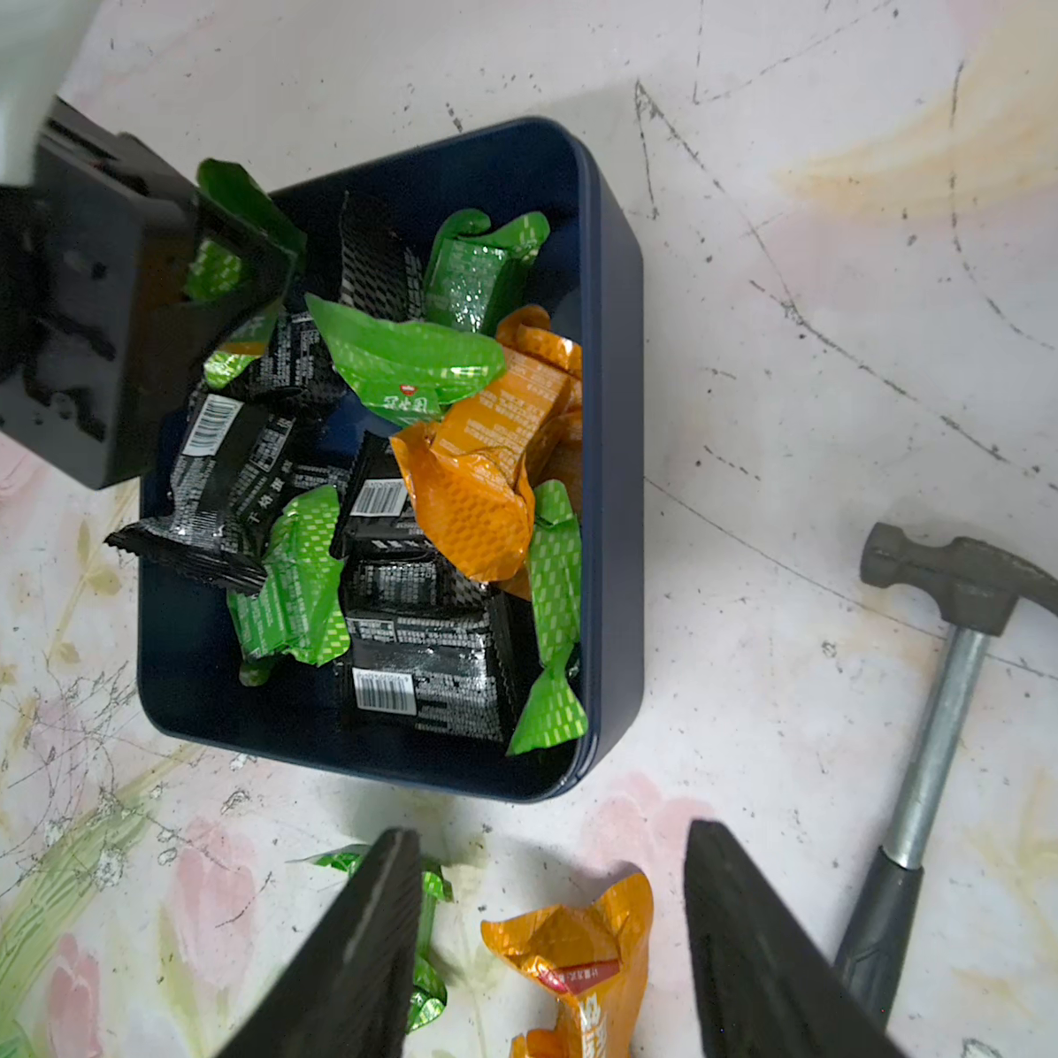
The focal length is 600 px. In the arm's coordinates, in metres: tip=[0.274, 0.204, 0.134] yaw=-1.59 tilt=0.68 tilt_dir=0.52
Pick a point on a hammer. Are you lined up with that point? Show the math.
Hammer: pixel (976, 580)
Going straight down, the gripper lands at: (685, 716)
Error right in the picture: about 0.083 m
Error up in the picture: about 0.044 m
Picture right, in the arm's axes = (cos(yaw), sin(yaw)) = (cos(-1.59), sin(-1.59)) = (-0.019, -1.000)
Picture up, in the arm's axes = (-sin(yaw), cos(yaw)) = (1.000, -0.019)
Move = error right * picture right + error up * picture up = 0.083 * (-0.019, -1.000) + 0.044 * (1.000, -0.019) = (0.042, -0.084) m
Goal = tip + move = (0.274, 0.204) + (0.042, -0.084) = (0.316, 0.120) m
Length of the move = sqrt(0.042^2 + (-0.084)^2) = 0.094 m
Lined up (within 0.02 m)? 0.094 >= 0.02, so no
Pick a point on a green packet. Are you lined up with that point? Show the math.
Green packet: pixel (416, 366)
Going straight down, the gripper lands at: (685, 716)
Error right in the picture: about -0.069 m
Error up in the picture: about 0.105 m
Picture right, in the arm's axes = (cos(yaw), sin(yaw)) = (cos(-1.59), sin(-1.59)) = (-0.019, -1.000)
Picture up, in the arm's axes = (-sin(yaw), cos(yaw)) = (1.000, -0.019)
Move = error right * picture right + error up * picture up = -0.069 * (-0.019, -1.000) + 0.105 * (1.000, -0.019) = (0.106, 0.067) m
Goal = tip + move = (0.274, 0.204) + (0.106, 0.067) = (0.380, 0.271) m
Length of the move = sqrt(0.106^2 + 0.067^2) = 0.125 m
Lined up (within 0.02 m)? 0.125 >= 0.02, so no
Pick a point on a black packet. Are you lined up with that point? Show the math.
Black packet: pixel (233, 473)
Going straight down, the gripper lands at: (685, 716)
Error right in the picture: about -0.161 m
Error up in the picture: about 0.081 m
Picture right, in the arm's axes = (cos(yaw), sin(yaw)) = (cos(-1.59), sin(-1.59)) = (-0.019, -1.000)
Picture up, in the arm's axes = (-sin(yaw), cos(yaw)) = (1.000, -0.019)
Move = error right * picture right + error up * picture up = -0.161 * (-0.019, -1.000) + 0.081 * (1.000, -0.019) = (0.084, 0.159) m
Goal = tip + move = (0.274, 0.204) + (0.084, 0.159) = (0.358, 0.363) m
Length of the move = sqrt(0.084^2 + 0.159^2) = 0.180 m
Lined up (within 0.02 m)? 0.180 >= 0.02, so no
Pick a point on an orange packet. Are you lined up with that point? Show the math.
Orange packet: pixel (581, 953)
Going straight down, the gripper lands at: (685, 716)
Error right in the picture: about -0.032 m
Error up in the picture: about -0.070 m
Picture right, in the arm's axes = (cos(yaw), sin(yaw)) = (cos(-1.59), sin(-1.59)) = (-0.019, -1.000)
Picture up, in the arm's axes = (-sin(yaw), cos(yaw)) = (1.000, -0.019)
Move = error right * picture right + error up * picture up = -0.032 * (-0.019, -1.000) + (-0.070) * (1.000, -0.019) = (-0.069, 0.033) m
Goal = tip + move = (0.274, 0.204) + (-0.069, 0.033) = (0.205, 0.237) m
Length of the move = sqrt((-0.069)^2 + 0.033^2) = 0.076 m
Lined up (within 0.02 m)? 0.076 >= 0.02, so no
